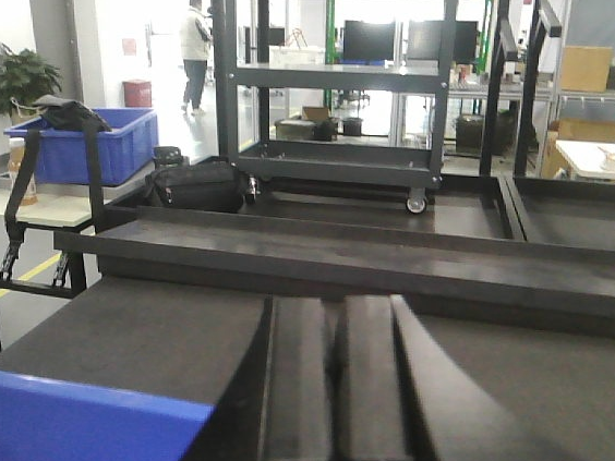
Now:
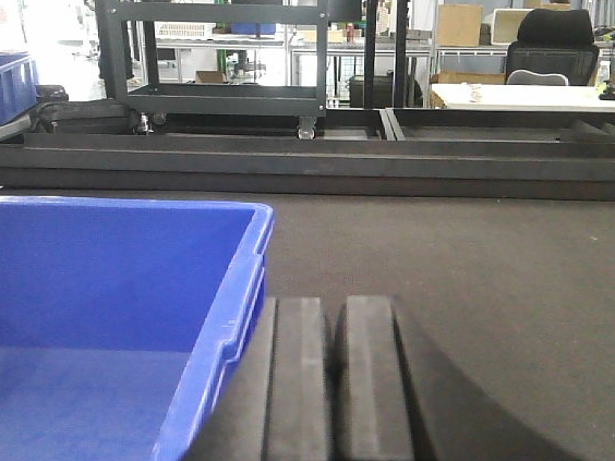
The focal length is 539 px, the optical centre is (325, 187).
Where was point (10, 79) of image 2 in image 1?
[131, 139]
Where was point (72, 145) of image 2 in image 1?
[181, 222]
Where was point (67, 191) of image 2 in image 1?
[171, 286]
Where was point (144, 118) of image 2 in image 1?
[252, 180]
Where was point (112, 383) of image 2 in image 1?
out of view
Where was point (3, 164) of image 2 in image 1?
[116, 254]
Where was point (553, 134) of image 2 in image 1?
out of view
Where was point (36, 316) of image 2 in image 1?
out of view
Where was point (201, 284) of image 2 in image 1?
out of view
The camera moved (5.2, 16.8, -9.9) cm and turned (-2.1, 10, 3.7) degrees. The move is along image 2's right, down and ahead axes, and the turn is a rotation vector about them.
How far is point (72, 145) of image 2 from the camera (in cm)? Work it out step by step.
Match in image 1: (181, 222)
Lens distortion: small
Corrected for the turn = (181, 222) rotated by (2.1, -10, -3.7) degrees = (77, 217)
Shift in y = 217 - 145 = 72 px
Pixels from centre = 217 - 187 = 30 px
Depth = (focal length * move down - pixels from centre * move ahead) / shift = (539 * 16.8 - 30 * (-9.9)) / 72 = (9055.2 - (-297)) / 72 = 9352.2 / 72 = 129.9 cm
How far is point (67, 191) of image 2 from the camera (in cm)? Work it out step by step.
Match in image 1: (171, 286)
Lens distortion: small
Corrected for the turn = (171, 286) rotated by (2.1, -10, -3.7) degrees = (71, 285)
Shift in y = 285 - 191 = 94 px
Pixels from centre = 285 - 187 = 98 px
Depth = (focal length * move down - pixels from centre * move ahead) / shift = (539 * 16.8 - 98 * (-9.9)) / 94 = (9055.2 - (-970.2)) / 94 = 10025.4 / 94 = 106.7 cm
